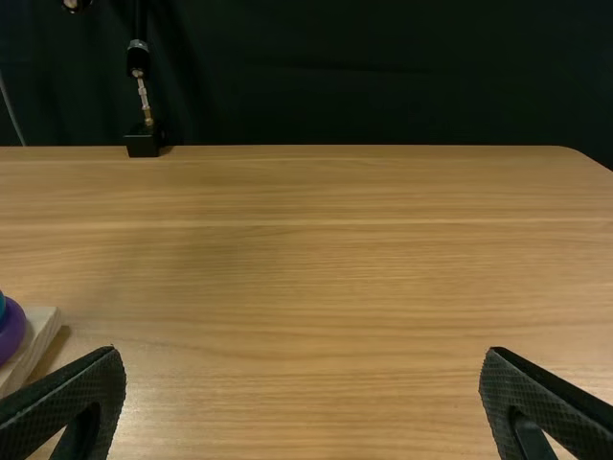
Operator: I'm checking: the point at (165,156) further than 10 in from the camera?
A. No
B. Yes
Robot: B. Yes
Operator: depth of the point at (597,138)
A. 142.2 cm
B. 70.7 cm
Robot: B. 70.7 cm
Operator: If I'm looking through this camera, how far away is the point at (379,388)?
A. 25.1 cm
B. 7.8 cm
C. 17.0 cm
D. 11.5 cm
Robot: A. 25.1 cm
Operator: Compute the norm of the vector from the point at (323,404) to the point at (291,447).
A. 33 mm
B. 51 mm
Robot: A. 33 mm
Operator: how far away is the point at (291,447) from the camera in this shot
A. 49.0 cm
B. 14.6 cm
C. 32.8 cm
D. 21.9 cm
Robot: D. 21.9 cm
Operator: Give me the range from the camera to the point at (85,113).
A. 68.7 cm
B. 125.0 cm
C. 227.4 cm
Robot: A. 68.7 cm
